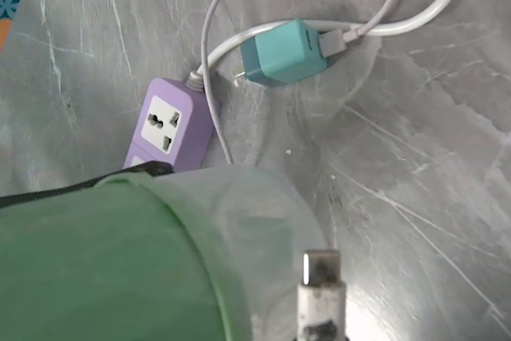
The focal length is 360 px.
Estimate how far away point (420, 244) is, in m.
0.233
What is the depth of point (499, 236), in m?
0.215
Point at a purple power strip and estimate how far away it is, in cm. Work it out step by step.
Location: (172, 127)
Edge pixels: (137, 120), (209, 141)
Size in pixels = sqrt((209 - 137)^2 + (141 - 120)^2) = 75 px
Physical size: about 6.0 cm
Depth = focal length * physical size / size in pixels = 360 * 6.0 / 75 = 28.8 cm
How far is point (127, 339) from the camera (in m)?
0.076
